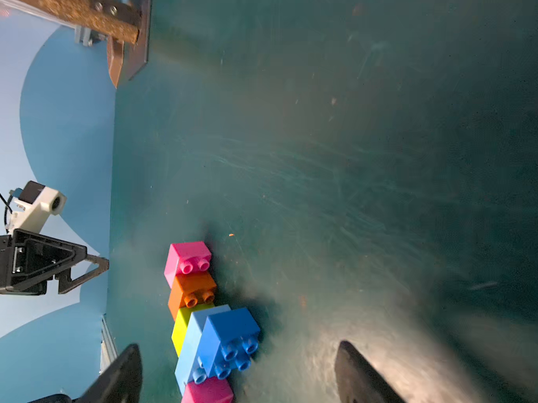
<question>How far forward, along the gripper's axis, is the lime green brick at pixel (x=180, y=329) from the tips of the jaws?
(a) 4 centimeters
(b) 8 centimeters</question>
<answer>b</answer>
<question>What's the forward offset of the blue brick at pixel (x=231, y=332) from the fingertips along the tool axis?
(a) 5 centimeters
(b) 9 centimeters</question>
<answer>a</answer>
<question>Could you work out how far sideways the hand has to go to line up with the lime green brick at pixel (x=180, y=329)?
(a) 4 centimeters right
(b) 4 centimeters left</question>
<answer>b</answer>
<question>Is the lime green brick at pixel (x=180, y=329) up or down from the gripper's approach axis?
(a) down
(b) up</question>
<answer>a</answer>
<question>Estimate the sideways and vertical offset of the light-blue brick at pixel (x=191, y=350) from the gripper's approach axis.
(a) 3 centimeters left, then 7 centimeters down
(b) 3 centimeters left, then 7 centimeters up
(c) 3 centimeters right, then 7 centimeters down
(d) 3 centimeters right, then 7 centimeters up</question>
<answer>a</answer>
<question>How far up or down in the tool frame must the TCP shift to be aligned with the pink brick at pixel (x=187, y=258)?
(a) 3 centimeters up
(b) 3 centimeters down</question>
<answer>b</answer>
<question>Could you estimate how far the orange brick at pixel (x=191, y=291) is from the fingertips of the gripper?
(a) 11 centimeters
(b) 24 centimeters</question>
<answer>a</answer>
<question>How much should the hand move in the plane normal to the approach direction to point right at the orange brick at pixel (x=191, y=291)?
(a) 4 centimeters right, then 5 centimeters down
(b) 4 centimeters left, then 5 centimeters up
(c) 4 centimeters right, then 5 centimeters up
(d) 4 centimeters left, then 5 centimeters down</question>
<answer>d</answer>
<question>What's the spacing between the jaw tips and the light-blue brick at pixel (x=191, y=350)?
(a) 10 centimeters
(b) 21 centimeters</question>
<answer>a</answer>
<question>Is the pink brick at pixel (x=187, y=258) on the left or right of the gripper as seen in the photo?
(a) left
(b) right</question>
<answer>a</answer>
